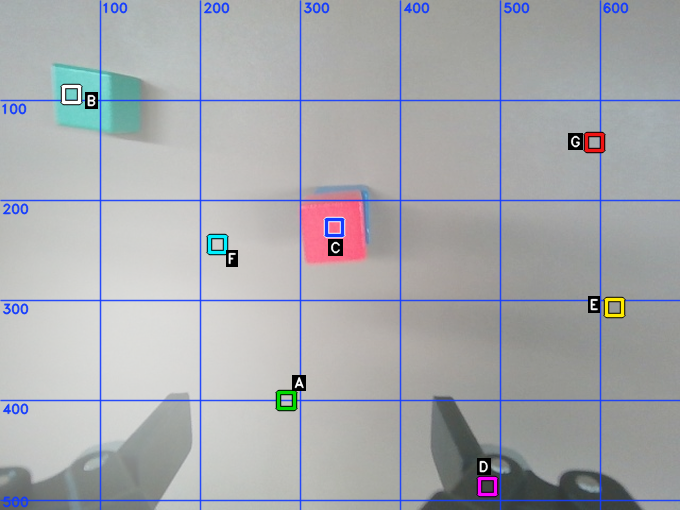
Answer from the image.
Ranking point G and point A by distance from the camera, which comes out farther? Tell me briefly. The farther one is point A.
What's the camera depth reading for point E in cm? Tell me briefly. 43.1 centimetres.
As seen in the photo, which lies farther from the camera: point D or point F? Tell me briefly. Point F is the more distant one.
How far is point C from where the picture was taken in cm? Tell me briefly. Depth: 31.8 centimetres.
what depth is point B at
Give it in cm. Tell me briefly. That's 33.7 centimetres.
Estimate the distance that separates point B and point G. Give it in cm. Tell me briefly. Estimated: 46.5 centimetres.
